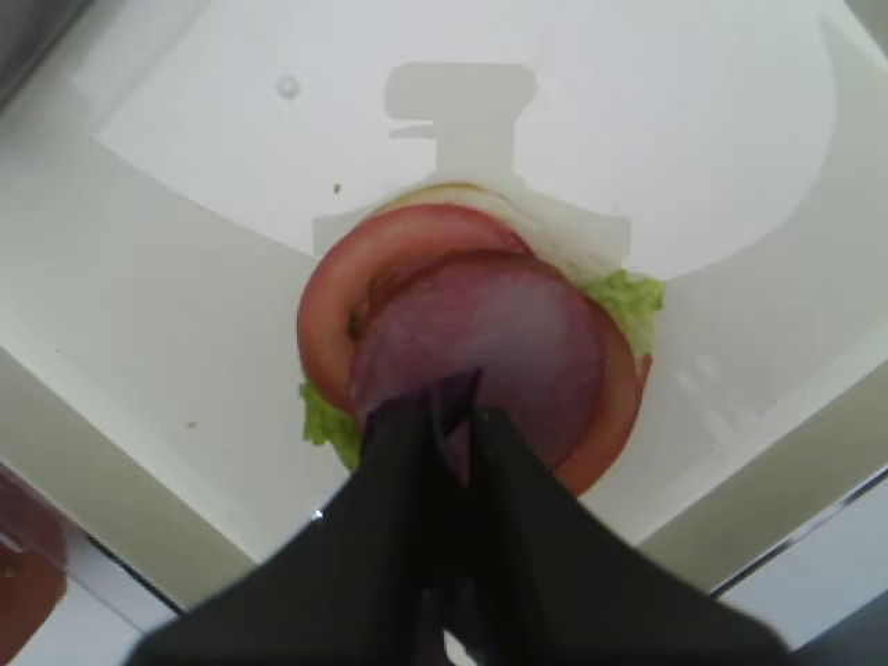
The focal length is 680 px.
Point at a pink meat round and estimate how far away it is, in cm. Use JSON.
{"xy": [501, 315], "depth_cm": 15.7}
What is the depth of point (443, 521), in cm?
11.7
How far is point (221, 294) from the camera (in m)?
0.197
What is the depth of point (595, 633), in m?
0.056
